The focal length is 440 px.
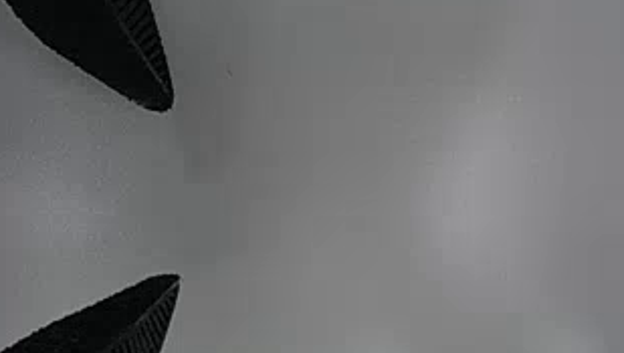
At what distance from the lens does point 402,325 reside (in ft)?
0.938

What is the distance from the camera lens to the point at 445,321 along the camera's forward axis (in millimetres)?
289

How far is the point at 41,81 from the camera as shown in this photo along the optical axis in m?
0.170

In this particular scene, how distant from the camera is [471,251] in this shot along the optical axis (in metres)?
0.252

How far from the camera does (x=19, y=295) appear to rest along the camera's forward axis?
0.748 feet
